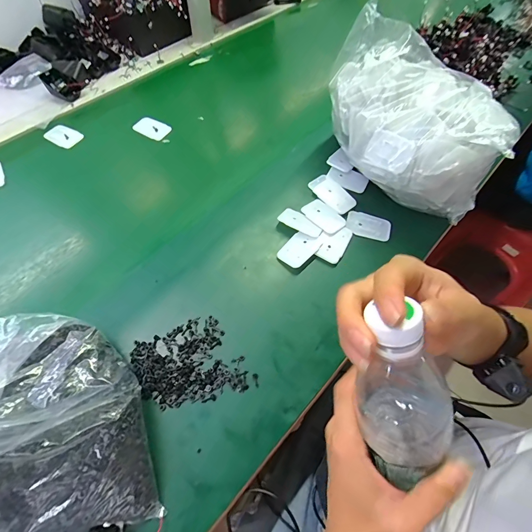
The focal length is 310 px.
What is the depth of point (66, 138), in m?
0.585
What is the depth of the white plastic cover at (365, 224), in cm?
49.6
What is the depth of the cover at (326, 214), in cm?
49.5
